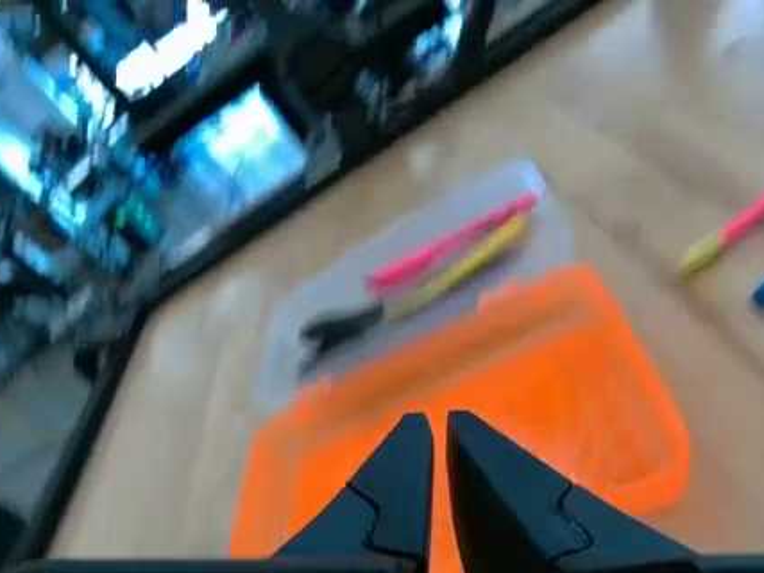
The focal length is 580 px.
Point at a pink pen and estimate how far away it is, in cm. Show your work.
Pixel: (392, 276)
Endpoints: (367, 289), (536, 201)
Span in the image = sqrt((536 - 367)**2 + (289 - 201)**2) = 191 px
Real span ~ 14.1 cm
Depth = focal length * real span / span in the image = 580 * 14.1 / 191 = 42.8 cm
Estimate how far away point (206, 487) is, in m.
0.413
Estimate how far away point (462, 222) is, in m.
0.445
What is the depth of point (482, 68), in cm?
65.6
